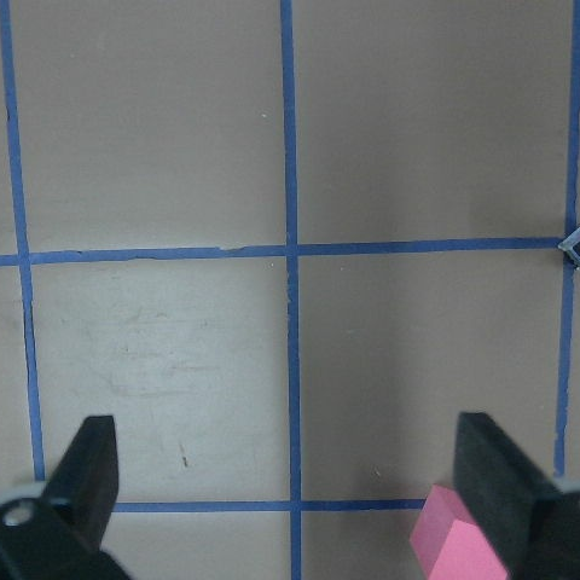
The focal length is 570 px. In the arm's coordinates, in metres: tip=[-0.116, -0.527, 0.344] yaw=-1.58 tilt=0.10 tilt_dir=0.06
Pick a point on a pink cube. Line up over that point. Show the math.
Pink cube: pixel (453, 550)
Going straight down, the gripper lands at: (269, 291)
Error right in the image ≈ 0.147 m
Error up in the image ≈ -0.209 m
Image right, in the arm's axes = (cos(yaw), sin(yaw)) = (cos(-1.58), sin(-1.58)) = (-0.009, -1.000)
Image up, in the arm's axes = (-sin(yaw), cos(yaw)) = (1.000, -0.009)
Move = error right × image right + error up × image up = 0.147 × (-0.009, -1.000) + (-0.209) × (1.000, -0.009) = (-0.210, -0.145) m
New position = tip + move = (-0.116, -0.527) + (-0.210, -0.145) = (-0.326, -0.672) m
Length of the move = √((-0.210)² + (-0.145)²) = 0.255 m
Lined up to begin with (within 0.02 m)? 0.255 ≥ 0.02, so no
